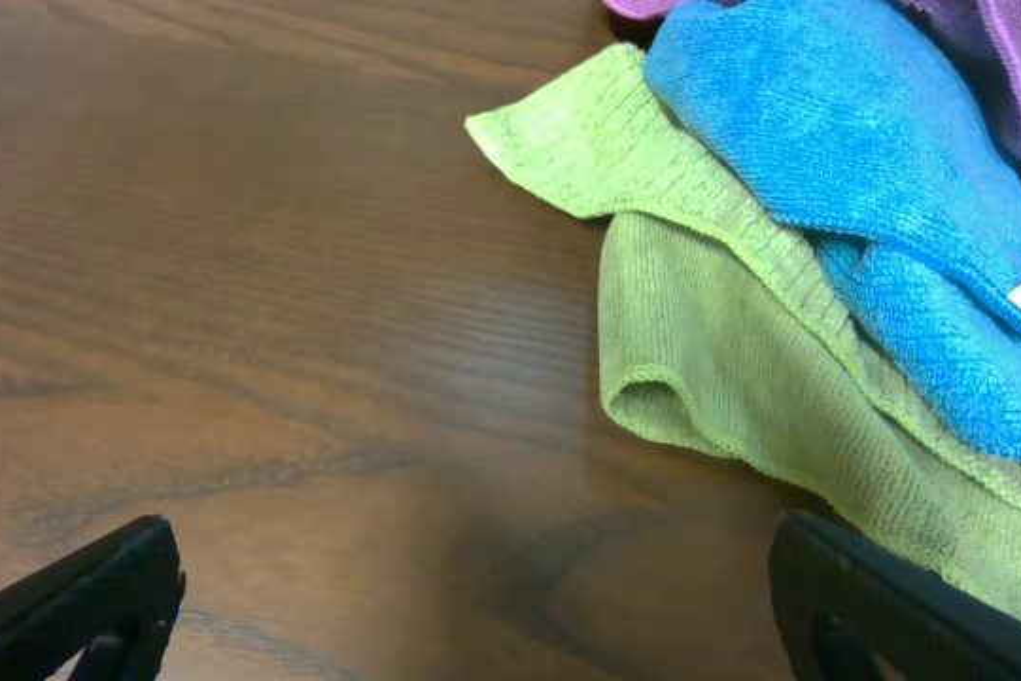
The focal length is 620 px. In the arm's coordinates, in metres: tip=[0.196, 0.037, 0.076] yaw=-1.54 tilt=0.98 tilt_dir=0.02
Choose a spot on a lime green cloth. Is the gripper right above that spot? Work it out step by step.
Lime green cloth: pixel (755, 379)
Where the gripper would land: (456, 631)
Error right in the image: about 0.093 m
Error up in the image: about 0.071 m
Image right, in the arm's axes = (cos(yaw), sin(yaw)) = (cos(-1.54), sin(-1.54)) = (0.031, -1.000)
Image up, in the arm's axes = (-sin(yaw), cos(yaw)) = (1.000, 0.031)
Move = error right * image right + error up * image up = 0.093 * (0.031, -1.000) + 0.071 * (1.000, 0.031) = (0.074, -0.091) m
New position = tip + move = (0.196, 0.037) + (0.074, -0.091) = (0.270, -0.054) m
Length of the move = sqrt(0.074^2 + (-0.091)^2) = 0.117 m
Lined up (within 0.02 m)? 0.117 >= 0.02, so no
